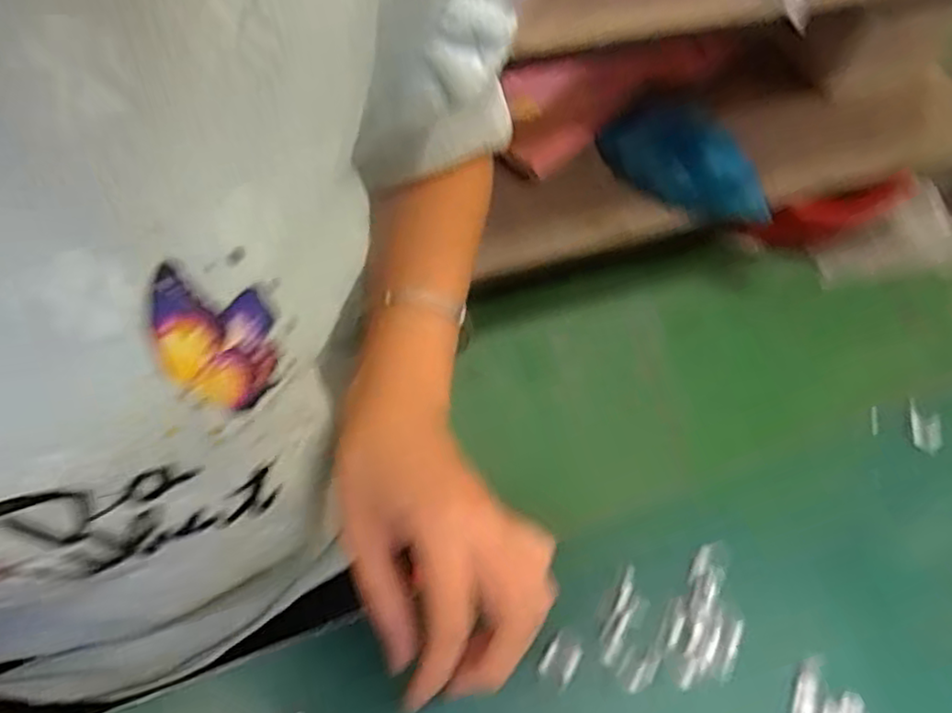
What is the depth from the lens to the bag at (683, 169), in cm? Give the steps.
Edge pixels: (599, 133), (770, 218)
Real size across the view ≈ 32.9 cm
Size in pixels = √((770 − 599)² + (218 − 133)²) = 191 px
Focal length ≈ 690 px
Depth = focal length × real size / size in pixels = 690 × 32.9 / 191 = 118.9 cm
